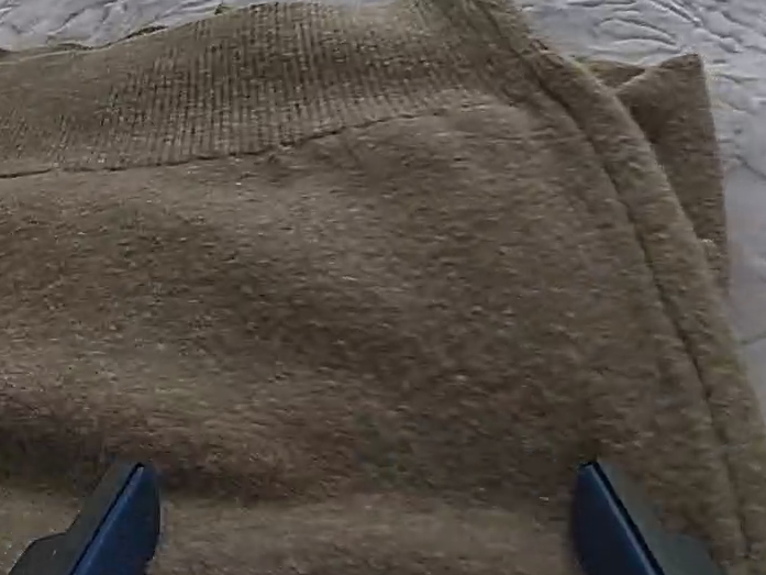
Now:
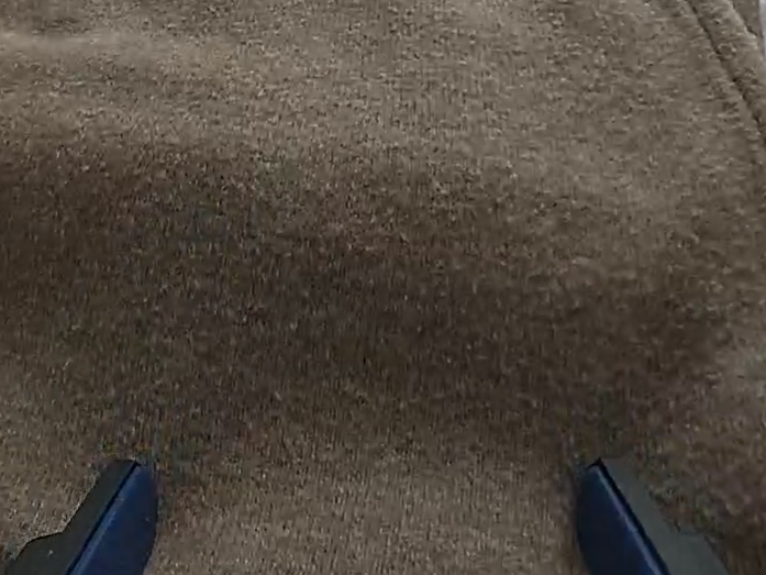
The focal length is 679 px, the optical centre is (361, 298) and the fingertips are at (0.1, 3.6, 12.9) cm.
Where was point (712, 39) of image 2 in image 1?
[654, 266]
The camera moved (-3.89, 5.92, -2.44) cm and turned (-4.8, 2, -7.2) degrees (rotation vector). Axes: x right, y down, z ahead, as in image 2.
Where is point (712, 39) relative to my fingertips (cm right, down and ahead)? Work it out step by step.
Match in image 1: (654, 266)
Lens distortion: too large to triangulate
Estimated depth ~ 15.4 cm
Right of the camera ~ 9.4 cm
Down from the camera ~ -6.9 cm
From the fingertips = (right, down, depth) - fingertips = (9.4, -6.9, 15.4) - (0.1, 3.6, 12.9) = (9.3, -10.5, 2.5) cm
Between the fingers? no
